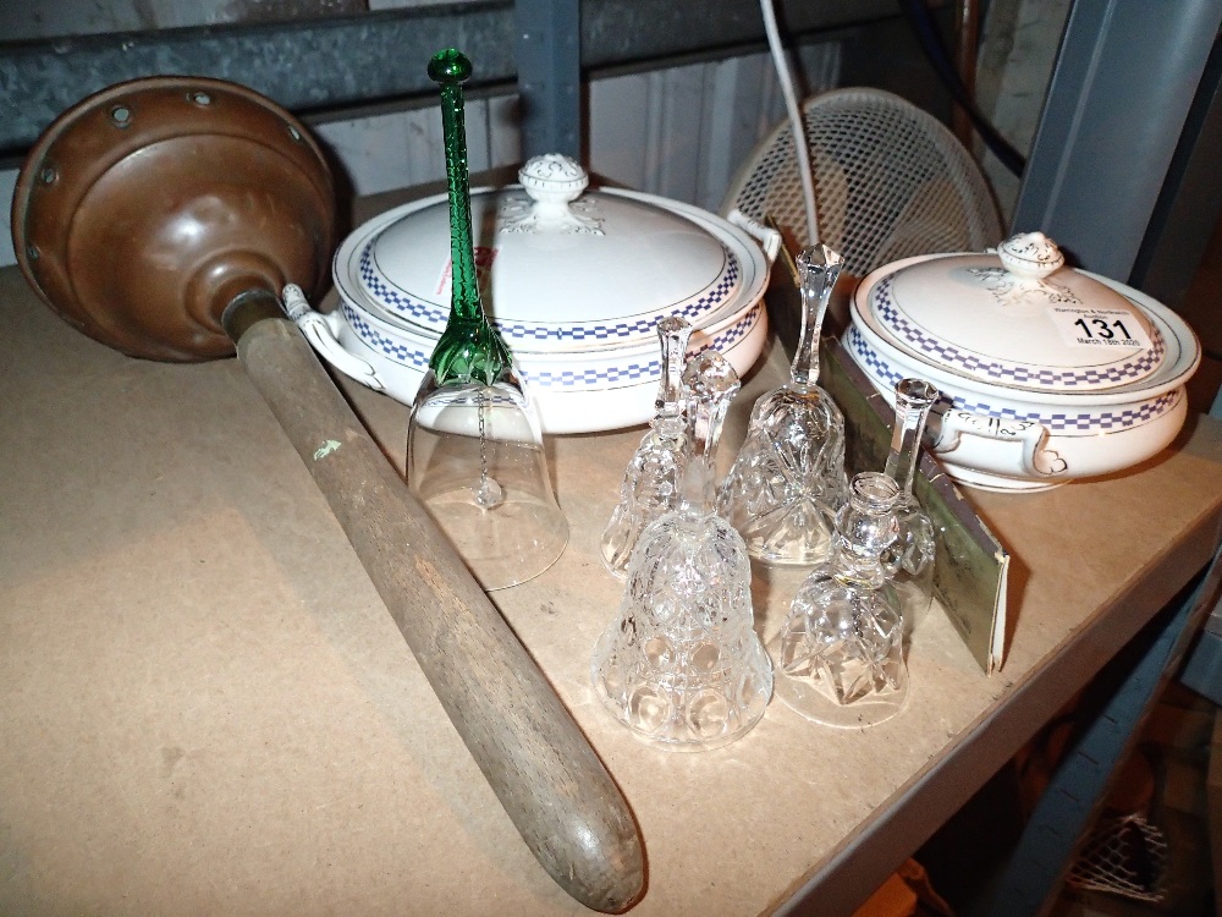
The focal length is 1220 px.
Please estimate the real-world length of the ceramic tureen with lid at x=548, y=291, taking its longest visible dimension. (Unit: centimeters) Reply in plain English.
23.5 cm, roughly.

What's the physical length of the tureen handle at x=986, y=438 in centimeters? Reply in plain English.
I'd put the tureen handle at x=986, y=438 at 6.4 cm.

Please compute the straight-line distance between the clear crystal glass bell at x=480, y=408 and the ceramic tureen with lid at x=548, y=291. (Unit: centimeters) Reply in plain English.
I'd say 6.6 cm.

